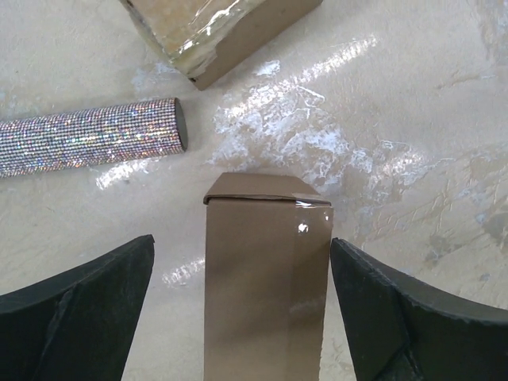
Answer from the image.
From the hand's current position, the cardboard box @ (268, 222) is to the right.
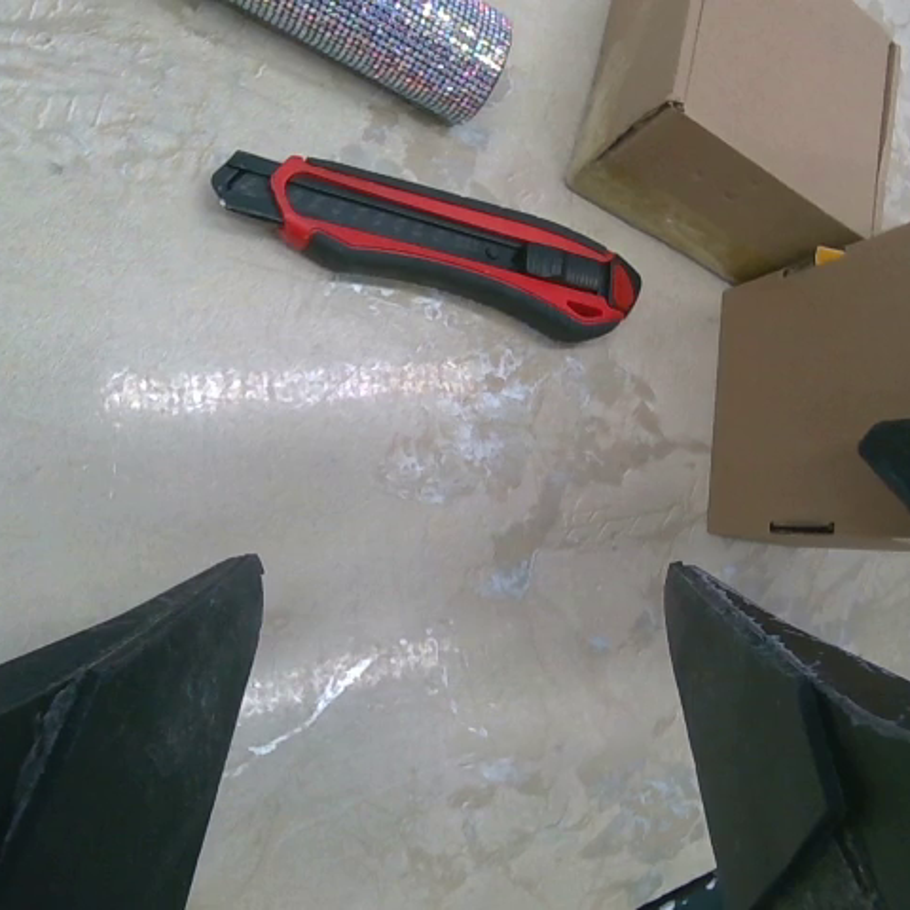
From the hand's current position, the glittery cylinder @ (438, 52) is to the left.
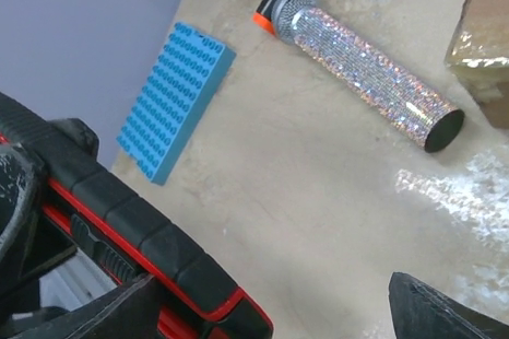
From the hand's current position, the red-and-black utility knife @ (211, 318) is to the left.
